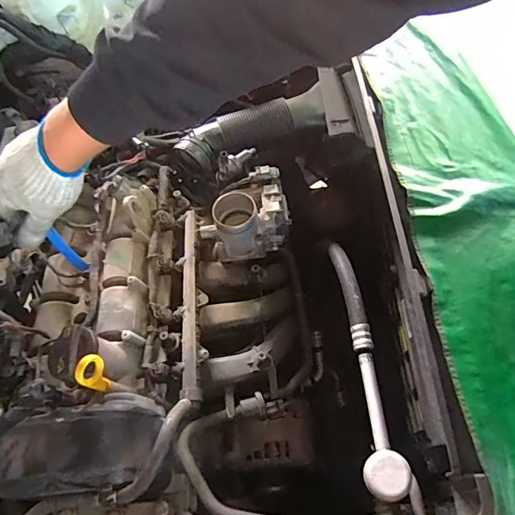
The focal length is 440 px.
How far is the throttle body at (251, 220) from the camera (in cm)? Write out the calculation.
Edges: (257, 167), (257, 259)
Actual size ~ 14.2 cm
Apparent size = 259 - 167 = 92 px
Depth = focal length * actual size / apparent size = 440 * 14.2 / 92 = 67.9 cm
